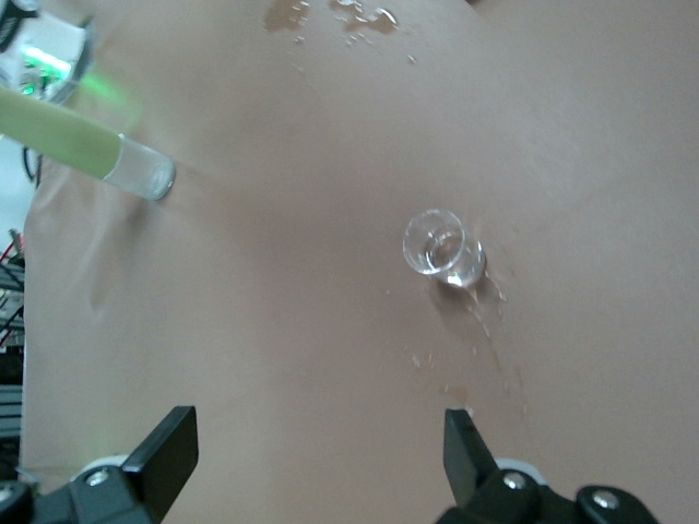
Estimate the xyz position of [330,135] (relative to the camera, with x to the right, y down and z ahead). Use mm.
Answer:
(-25, -143, 472)

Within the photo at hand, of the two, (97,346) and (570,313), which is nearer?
(570,313)

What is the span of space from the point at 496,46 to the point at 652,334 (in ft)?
0.912

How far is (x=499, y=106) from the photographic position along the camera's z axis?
368 millimetres

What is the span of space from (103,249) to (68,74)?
1.737 feet

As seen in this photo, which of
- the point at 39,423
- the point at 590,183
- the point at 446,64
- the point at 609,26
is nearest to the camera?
the point at 590,183

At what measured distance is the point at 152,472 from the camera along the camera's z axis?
0.115m

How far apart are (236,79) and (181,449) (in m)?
0.580

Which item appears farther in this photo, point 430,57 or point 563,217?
point 430,57

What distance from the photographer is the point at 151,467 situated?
0.115 meters

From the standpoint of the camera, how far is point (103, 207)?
0.725 meters

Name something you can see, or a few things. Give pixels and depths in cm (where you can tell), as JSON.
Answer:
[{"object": "tall olive-green bottle", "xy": [98, 150], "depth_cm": 54.1}, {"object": "tiny clear glass cup", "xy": [439, 246]}]

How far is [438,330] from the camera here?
1.141ft

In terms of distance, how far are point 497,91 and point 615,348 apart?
0.770 ft

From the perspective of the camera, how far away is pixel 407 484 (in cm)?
32.9

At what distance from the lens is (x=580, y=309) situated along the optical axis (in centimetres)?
29.5

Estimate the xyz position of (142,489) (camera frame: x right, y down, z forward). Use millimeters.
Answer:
(-55, 59, 109)

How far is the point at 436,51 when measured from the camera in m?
0.421
